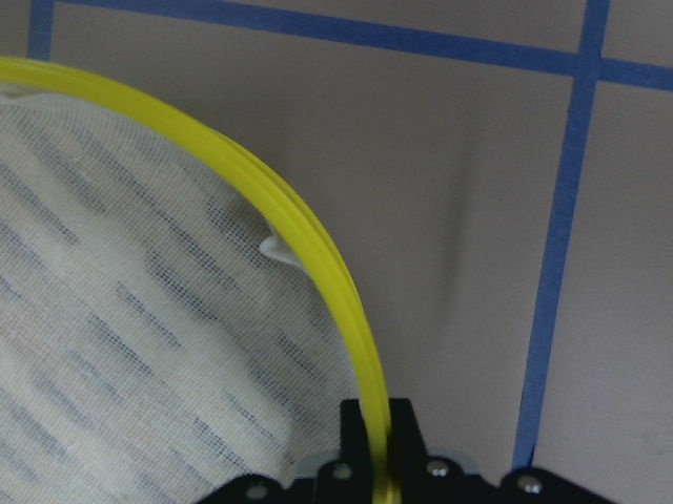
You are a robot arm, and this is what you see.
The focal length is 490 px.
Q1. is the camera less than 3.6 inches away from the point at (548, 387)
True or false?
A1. False

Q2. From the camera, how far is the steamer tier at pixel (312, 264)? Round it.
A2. That's 5 inches.

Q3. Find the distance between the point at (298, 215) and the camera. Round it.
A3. Looks like 5 inches.

